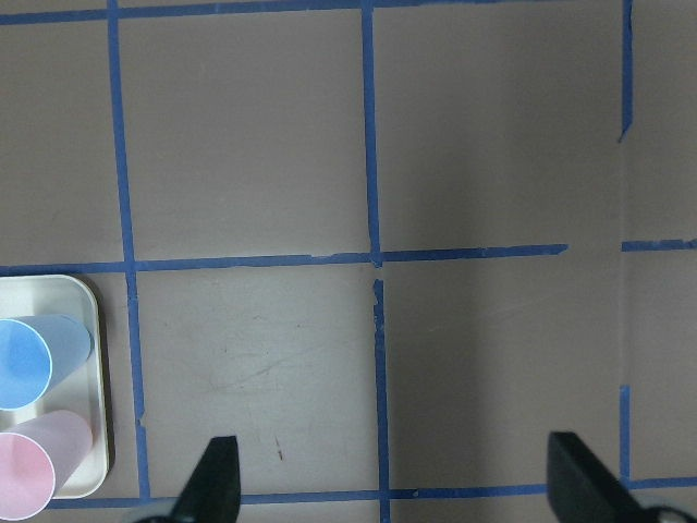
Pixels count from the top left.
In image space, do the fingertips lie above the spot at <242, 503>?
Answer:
yes
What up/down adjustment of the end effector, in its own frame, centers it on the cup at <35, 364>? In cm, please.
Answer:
down by 7.5
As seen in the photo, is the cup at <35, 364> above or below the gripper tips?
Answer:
above
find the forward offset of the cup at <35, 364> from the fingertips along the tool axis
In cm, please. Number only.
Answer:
31.1
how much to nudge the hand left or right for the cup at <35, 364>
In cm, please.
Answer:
left by 31.6
